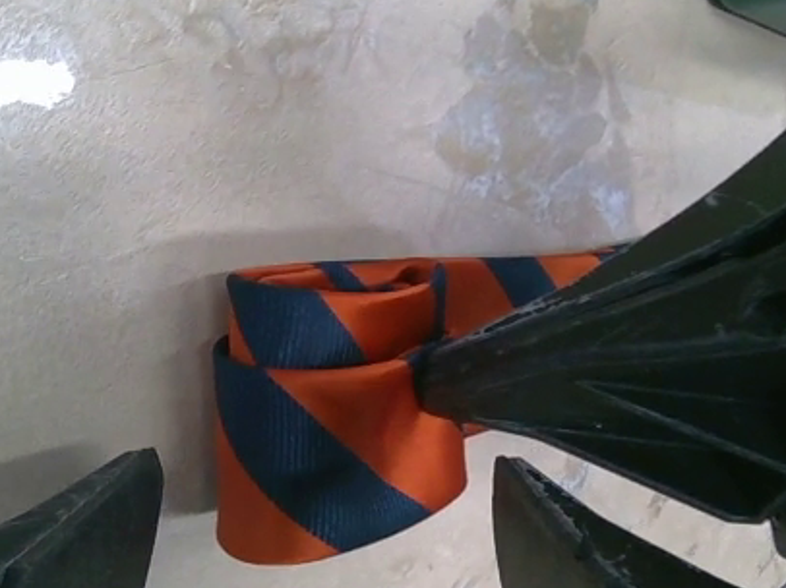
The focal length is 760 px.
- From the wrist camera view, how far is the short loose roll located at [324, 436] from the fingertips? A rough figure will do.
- About 1 cm
